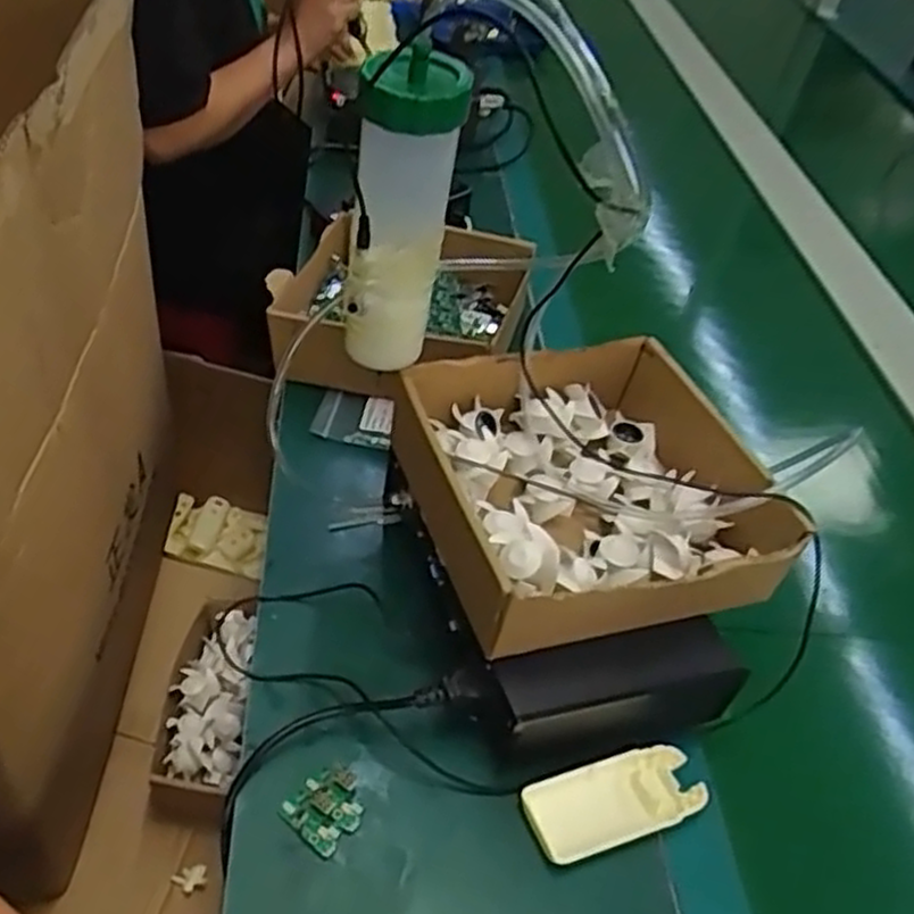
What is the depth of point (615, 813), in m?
0.502
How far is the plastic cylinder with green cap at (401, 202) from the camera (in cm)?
50.9
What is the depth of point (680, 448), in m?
0.536
